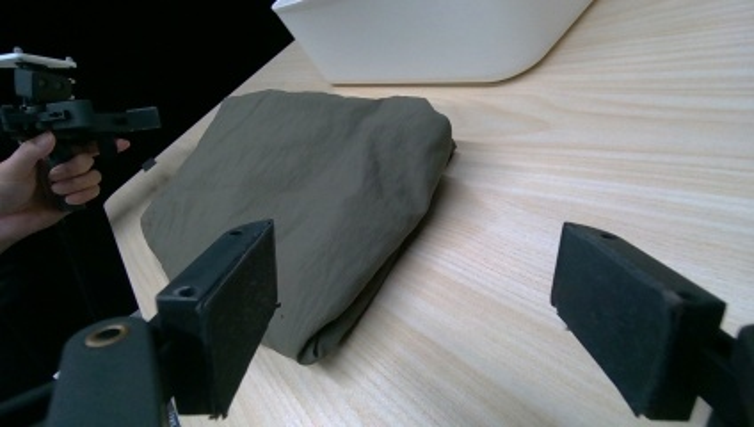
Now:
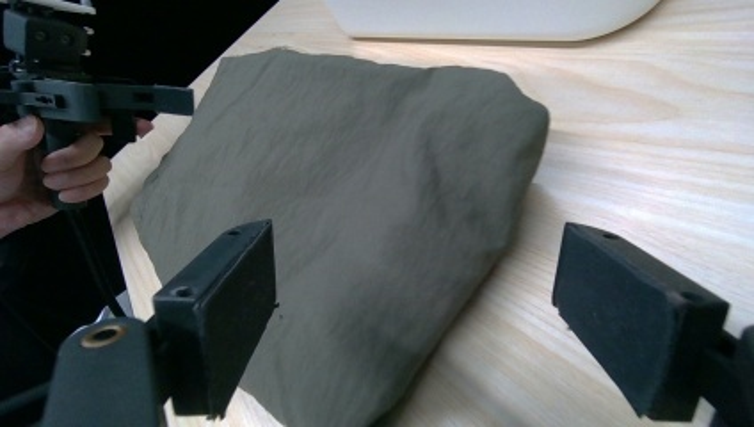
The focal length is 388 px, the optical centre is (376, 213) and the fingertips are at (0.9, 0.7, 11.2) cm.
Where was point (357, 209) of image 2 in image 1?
[323, 195]
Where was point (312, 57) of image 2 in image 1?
[295, 94]
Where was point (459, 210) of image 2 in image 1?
[392, 188]
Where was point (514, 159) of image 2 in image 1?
[427, 152]
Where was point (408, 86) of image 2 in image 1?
[364, 111]
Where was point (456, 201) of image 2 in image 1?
[390, 182]
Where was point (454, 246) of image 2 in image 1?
[387, 210]
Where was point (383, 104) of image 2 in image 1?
[346, 124]
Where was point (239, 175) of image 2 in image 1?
[236, 180]
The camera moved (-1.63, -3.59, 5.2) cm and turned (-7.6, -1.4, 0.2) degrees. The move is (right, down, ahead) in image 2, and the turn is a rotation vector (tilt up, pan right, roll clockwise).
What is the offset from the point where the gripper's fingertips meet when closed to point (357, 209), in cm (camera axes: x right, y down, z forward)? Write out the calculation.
Match in image 1: (323, 195)
Lens distortion: small
With the camera's turn undone = (323, 195) rotated by (7.6, 1.4, -0.2) degrees = (332, 143)
Shift in y = 143 - 209 = -66 px
Pixels from centre = 143 - 213 = -70 px
Depth = (focal length * move down - pixels from centre * move ahead) / shift = (388 * (-3.59) - (-70) * 5.2) / (-66) = (-1392.92 - (-364)) / (-66) = -1028.92 / (-66) = 15.6 cm
Right of the camera = (x - centre x) * depth / focal length = (357 - 376) * 15.6 / 388 = -0.8 cm
Down from the camera = (y - centre y) * depth / focal length = (209 - 213) * 15.6 / 388 = -0.2 cm
Offset = (right, down, depth) - fingertips = (-0.8, -0.2, 15.6) - (0.9, 0.7, 11.2) = (-1.7, -0.9, 4.4) cm
Is that point where the fingertips would close? no
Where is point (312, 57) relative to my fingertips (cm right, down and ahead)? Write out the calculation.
Match in image 1: (295, 94)
Lens distortion: small
With the camera's turn undone = (295, 94) rotated by (7.6, 1.4, -0.2) degrees = (300, 36)
Shift in y = 36 - 57 = -21 px
Pixels from centre = 36 - 213 = -177 px
Depth = (focal length * move down - pixels from centre * move ahead) / shift = (388 * (-3.59) - (-177) * 5.2) / (-21) = (-1392.92 - (-920.4)) / (-21) = -472.52 / (-21) = 22.5 cm
Right of the camera = (x - centre x) * depth / focal length = (312 - 376) * 22.5 / 388 = -3.7 cm
Down from the camera = (y - centre y) * depth / focal length = (57 - 213) * 22.5 / 388 = -9.0 cm
Offset = (right, down, depth) - fingertips = (-3.7, -9.0, 22.5) - (0.9, 0.7, 11.2) = (-4.6, -9.7, 11.3) cm
Is that point where the fingertips would close? no
